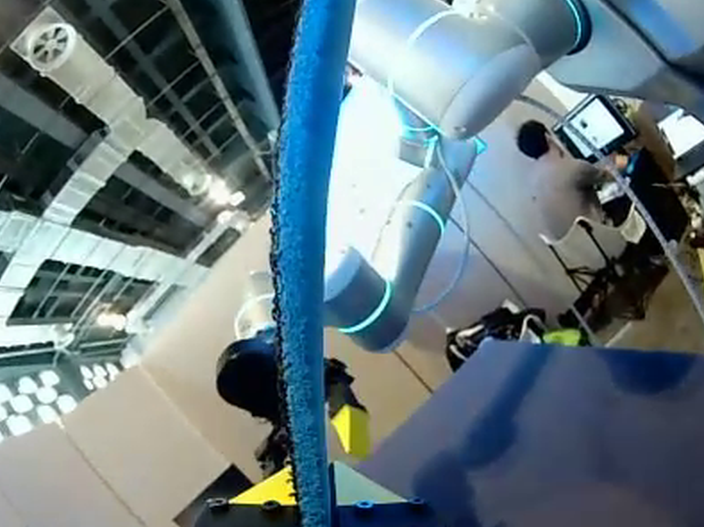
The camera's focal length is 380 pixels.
Question: Of the spot at (167, 358) and the spot at (603, 225), which is a longer way from the camera?
1: the spot at (603, 225)
2: the spot at (167, 358)
Answer: 2: the spot at (167, 358)

Question: How far does the spot at (622, 379) lie from the point of view of this shot?
1: 1.3 feet
2: 1.9 feet
Answer: 1: 1.3 feet

Question: What distance is the spot at (168, 301) from the camera at?
1: 13.5 feet
2: 22.2 feet
Answer: 2: 22.2 feet

Question: For the spot at (150, 513) and the spot at (452, 513), how much farther from the camera is the first?
1: 8.8 feet
2: 4.4 feet
Answer: 2: 4.4 feet

Question: Between the spot at (622, 379) and the spot at (150, 513), what's the distance?
1: 35.1 feet
2: 8.5 feet
3: 17.3 feet
Answer: 2: 8.5 feet

Question: Estimate the distance between the camera and the spot at (238, 417).
1: 5.4 feet
2: 7.7 feet
Answer: 2: 7.7 feet

